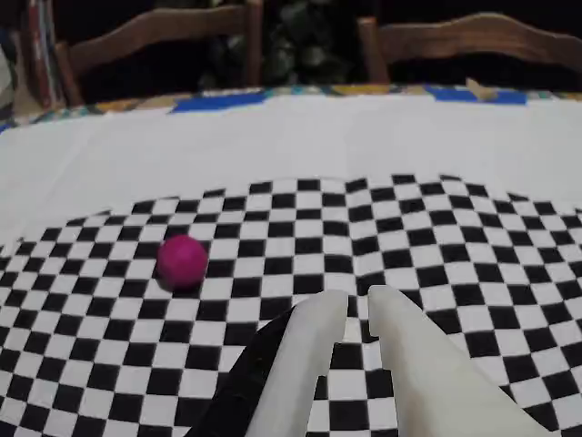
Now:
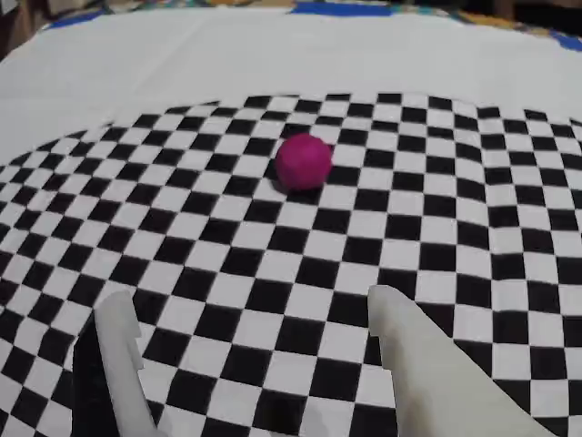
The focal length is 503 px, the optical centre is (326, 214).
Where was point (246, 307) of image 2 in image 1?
[148, 391]
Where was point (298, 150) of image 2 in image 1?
[175, 252]
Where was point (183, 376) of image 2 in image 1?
out of view
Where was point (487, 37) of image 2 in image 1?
[358, 108]
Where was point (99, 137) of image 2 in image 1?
[14, 252]
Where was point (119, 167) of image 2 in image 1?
[33, 279]
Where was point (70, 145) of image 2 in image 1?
out of view
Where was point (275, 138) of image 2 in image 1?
[159, 241]
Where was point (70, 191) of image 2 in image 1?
out of view
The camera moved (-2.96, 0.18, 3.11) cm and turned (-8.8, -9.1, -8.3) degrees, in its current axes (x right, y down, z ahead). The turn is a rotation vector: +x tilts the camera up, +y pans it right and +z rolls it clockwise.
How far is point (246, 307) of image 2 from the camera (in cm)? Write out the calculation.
Same point in image 1: (148, 391)
Lens distortion: too large to triangulate
Depth by eye ≈ 23.6 cm
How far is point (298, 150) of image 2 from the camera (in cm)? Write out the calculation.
Same point in image 1: (175, 252)
Lens distortion: too large to triangulate
Depth by eye ≈ 28.1 cm
